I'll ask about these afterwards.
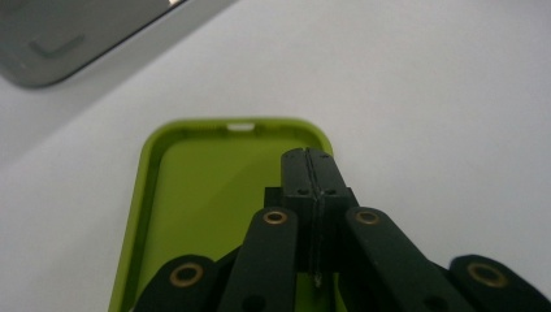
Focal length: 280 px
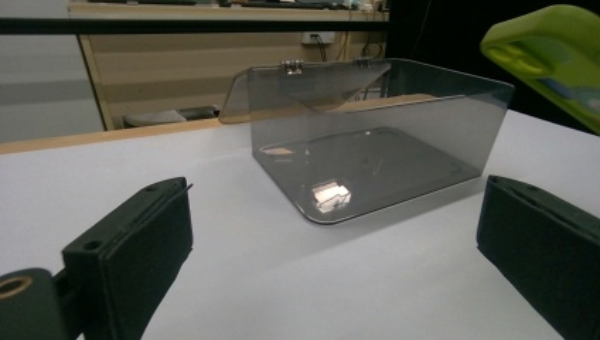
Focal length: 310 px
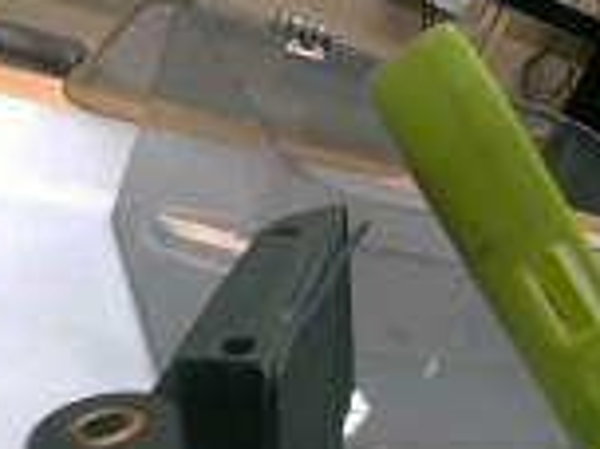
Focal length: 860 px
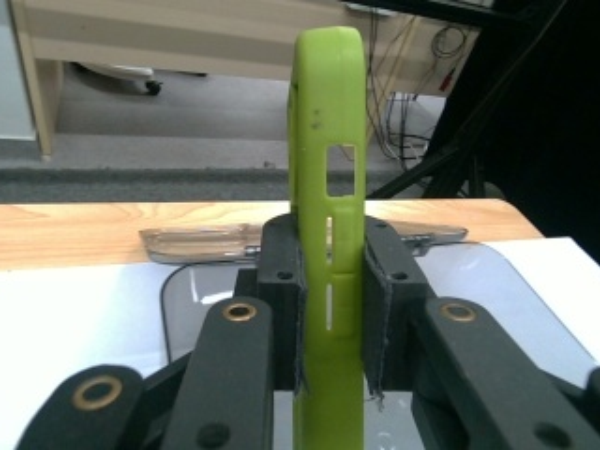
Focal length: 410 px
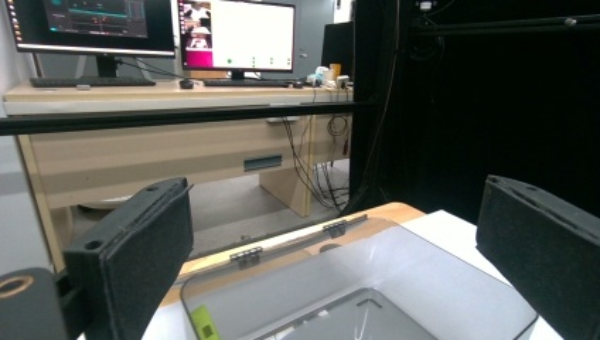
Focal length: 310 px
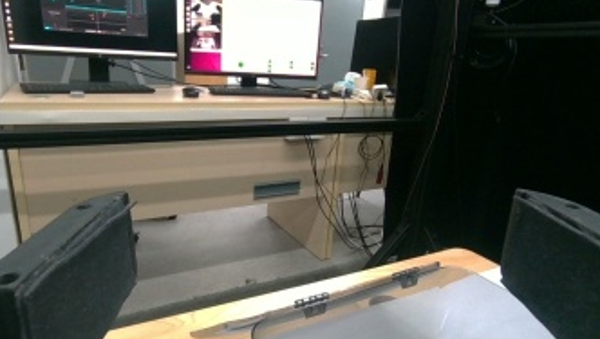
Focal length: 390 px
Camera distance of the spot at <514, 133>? 141.6 centimetres or so.
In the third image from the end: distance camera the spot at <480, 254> Roughly 29.2 centimetres.
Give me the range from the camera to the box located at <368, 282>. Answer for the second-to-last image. That's 38.3 centimetres.
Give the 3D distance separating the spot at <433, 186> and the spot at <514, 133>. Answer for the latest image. Roughly 32.4 centimetres in a straight line.
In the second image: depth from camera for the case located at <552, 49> It's 15.0 centimetres away.
